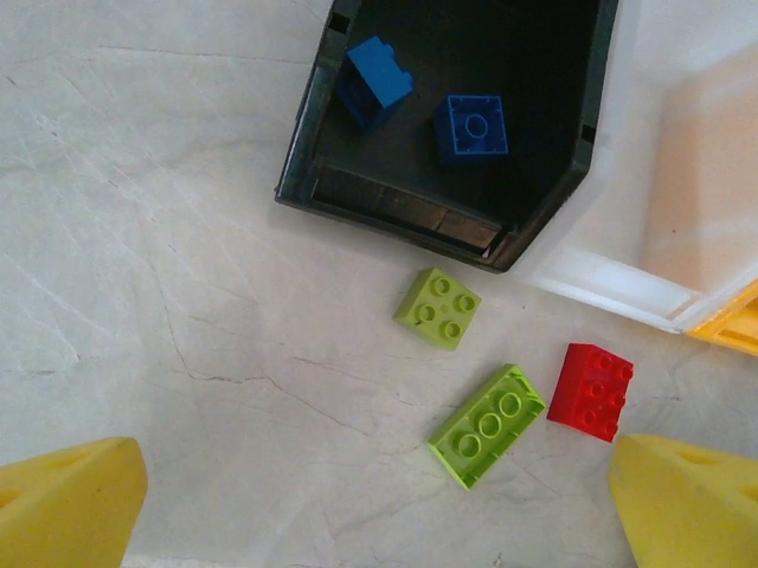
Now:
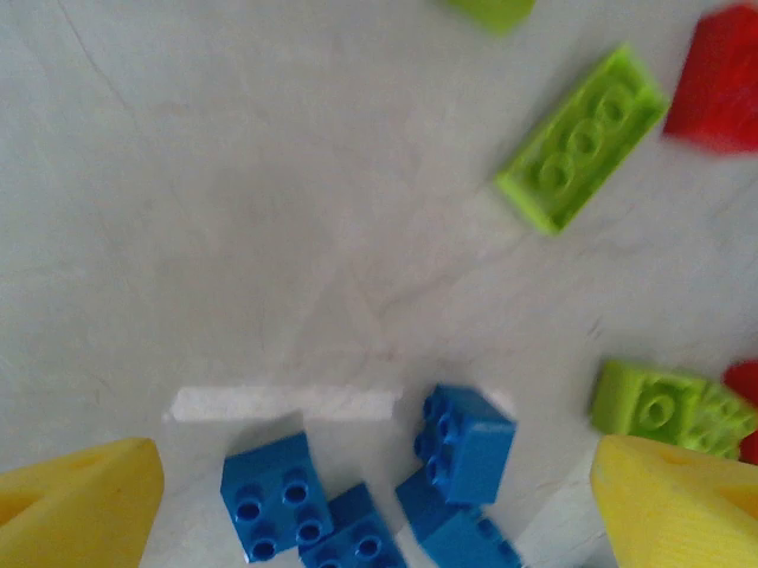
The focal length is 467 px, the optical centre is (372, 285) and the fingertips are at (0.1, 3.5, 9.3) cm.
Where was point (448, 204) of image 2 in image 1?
[394, 457]
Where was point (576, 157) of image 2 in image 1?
[484, 434]
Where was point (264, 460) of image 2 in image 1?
out of view
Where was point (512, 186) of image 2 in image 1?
[440, 449]
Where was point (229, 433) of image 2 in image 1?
out of view
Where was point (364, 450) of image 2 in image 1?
out of view
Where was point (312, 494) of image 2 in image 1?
out of view
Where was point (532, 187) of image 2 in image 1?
[453, 452]
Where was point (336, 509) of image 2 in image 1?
out of view
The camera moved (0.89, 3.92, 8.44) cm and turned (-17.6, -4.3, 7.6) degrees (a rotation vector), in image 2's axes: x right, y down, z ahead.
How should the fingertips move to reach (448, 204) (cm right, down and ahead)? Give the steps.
In image 1: (394, 457)
Lens distortion: small
Corrected for the turn = (394, 457) rotated by (17.6, 4.3, -7.6) degrees = (439, 301)
Shift in y = 301 − 204 = 97 px
Pixels from centre = 301 − 285 = 16 px
Depth = (focal length × move down − pixels from centre × move ahead) / shift = (467 × 3.92 − 16 × 8.44) / 97 = (1830.64 − 135.04) / 97 = 1695.6 / 97 = 17.5 cm
Right of the camera = (x − centre x) × depth / focal length = (448 − 372) × 17.5 / 467 = 2.8 cm
Down from the camera = (y − centre y) × depth / focal length = (204 − 285) × 17.5 / 467 = -3.0 cm
From the fingertips = (right, down, depth) − fingertips = (2.8, -3.0, 17.5) − (0.1, 3.5, 9.3) = (2.7, -6.5, 8.2) cm
If I closed now, would that point be between the fingertips? no
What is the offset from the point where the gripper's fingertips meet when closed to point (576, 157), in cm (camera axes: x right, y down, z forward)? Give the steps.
In image 1: (484, 434)
Lens distortion: small
Corrected for the turn = (484, 434) rotated by (17.6, 4.3, -7.6) degrees = (525, 270)
Shift in y = 270 − 157 = 113 px
Pixels from centre = 270 − 285 = -15 px
Depth = (focal length × move down − pixels from centre × move ahead) / shift = (467 × 3.92 − (-15) × 8.44) / 113 = (1830.64 − (-126.6)) / 113 = 1957.24 / 113 = 17.3 cm
Right of the camera = (x − centre x) × depth / focal length = (576 − 372) × 17.3 / 467 = 7.6 cm
Down from the camera = (y − centre y) × depth / focal length = (157 − 285) × 17.3 / 467 = -4.7 cm
From the fingertips = (right, down, depth) − fingertips = (7.6, -4.7, 17.3) − (0.1, 3.5, 9.3) = (7.5, -8.2, 8.0) cm
If I closed now, would that point be between the fingertips? no
